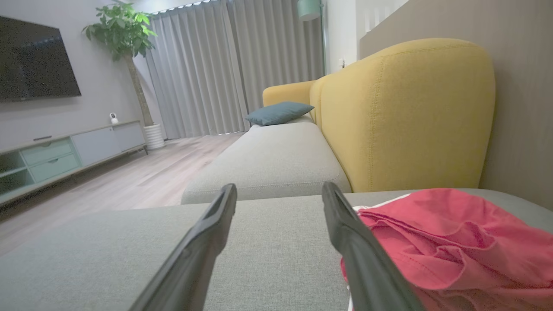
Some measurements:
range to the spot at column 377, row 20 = 4.9 feet.
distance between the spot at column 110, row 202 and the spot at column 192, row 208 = 5.0 feet.
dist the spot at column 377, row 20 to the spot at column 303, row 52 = 6.9 feet.
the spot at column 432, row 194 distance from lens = 0.8 feet.
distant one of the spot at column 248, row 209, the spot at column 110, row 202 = The spot at column 110, row 202.
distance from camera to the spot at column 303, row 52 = 11.2 feet.
